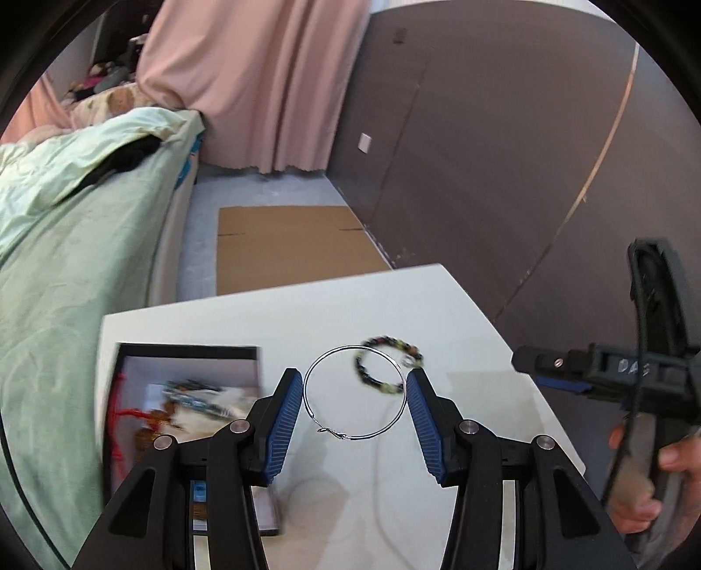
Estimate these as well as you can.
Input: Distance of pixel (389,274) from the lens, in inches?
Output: 13.2 inches
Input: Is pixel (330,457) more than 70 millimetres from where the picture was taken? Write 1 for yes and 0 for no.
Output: 1
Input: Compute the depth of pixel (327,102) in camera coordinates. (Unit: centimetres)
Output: 117.5 centimetres
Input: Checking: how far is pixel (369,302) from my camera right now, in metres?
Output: 0.295 metres
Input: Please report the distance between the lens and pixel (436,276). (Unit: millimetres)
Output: 359 millimetres
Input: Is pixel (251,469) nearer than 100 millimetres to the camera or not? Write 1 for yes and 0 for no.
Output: 1
